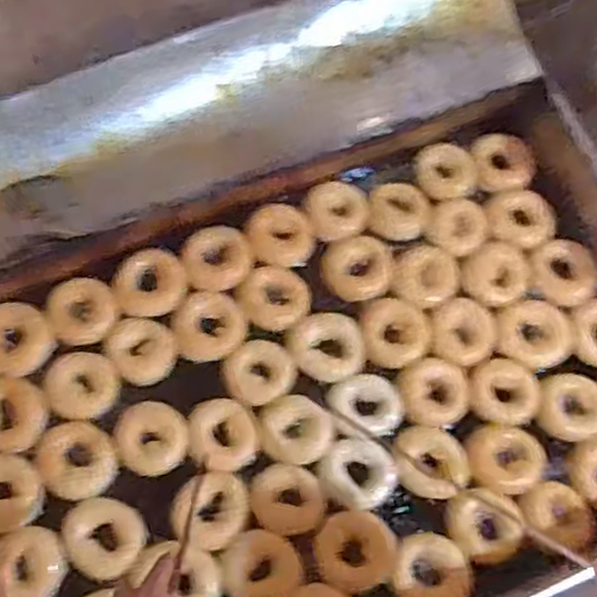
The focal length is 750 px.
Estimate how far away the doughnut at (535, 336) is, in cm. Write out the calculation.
Endpoints: (498, 340), (574, 340)
True size ≈ 8.0 cm
Size in pixels = 574 - 498 = 76 px
Depth = focal length * true size / size in pixels = 750 * 8.0 / 76 = 78.9 cm
